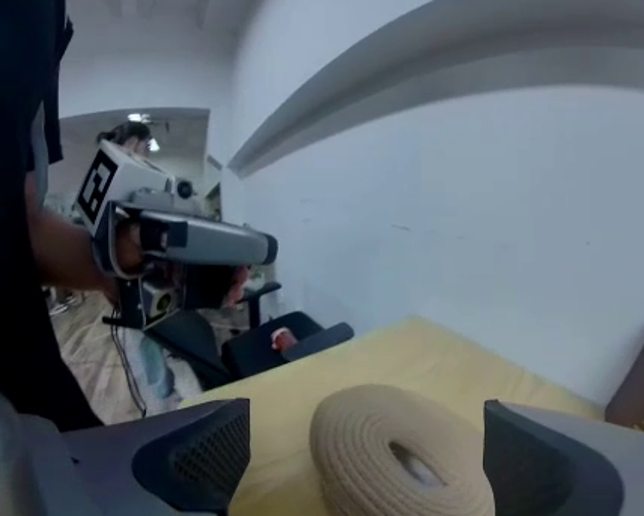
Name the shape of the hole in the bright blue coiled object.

The coiled object is beige, not blue; its hole is oval.

How far away from the viewer does the surface at column 391, row 203 sit (cm)?

Approx. 63.9 centimetres.

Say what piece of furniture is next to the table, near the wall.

A black chair with armrests.

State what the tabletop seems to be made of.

The tabletop seems to be made of light-colored wood.

Estimate, in the real 3D scene, the distance from the spot at column 396, row 483 to the surface at column 423, row 136. Report lengths in cm.

Approx. 66.8 centimetres.

The spot at column 396, row 483 or the surface at column 312, row 400: which one is farther away from the camera?

The surface at column 312, row 400.

